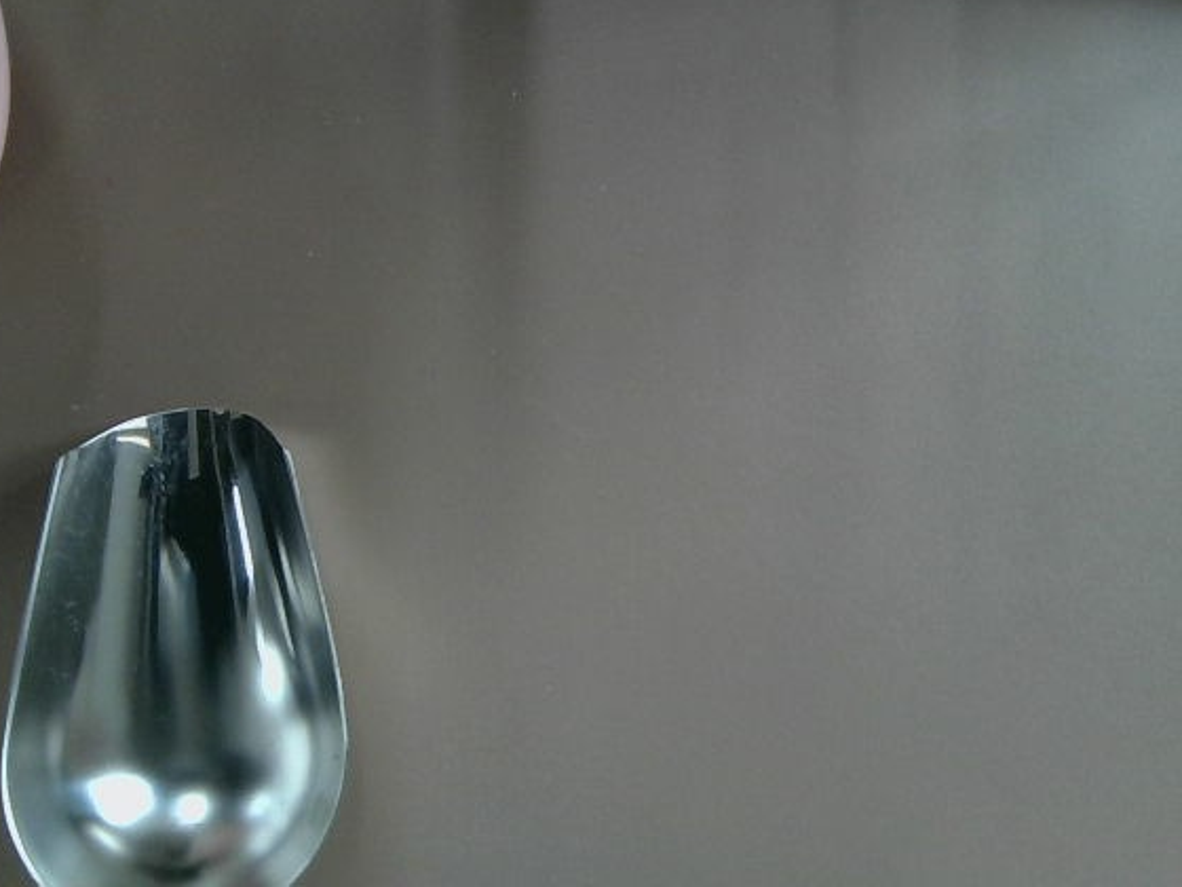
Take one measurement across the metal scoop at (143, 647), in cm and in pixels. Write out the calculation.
True span ≈ 8.9 cm
Edge pixels: (17, 647), (334, 647)
Span in the image = 334 - 17 = 317 px
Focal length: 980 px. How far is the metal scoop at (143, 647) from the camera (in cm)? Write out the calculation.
Distance = focal length * true span / span in the image = 980 * 8.9 / 317 = 27.5 cm
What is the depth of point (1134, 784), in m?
0.327
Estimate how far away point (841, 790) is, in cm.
32.3
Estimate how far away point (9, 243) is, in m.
0.307
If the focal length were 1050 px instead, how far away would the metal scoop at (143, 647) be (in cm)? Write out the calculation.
Distance = focal length * true span / span in the image = 1050 * 8.9 / 317 = 29.5 cm
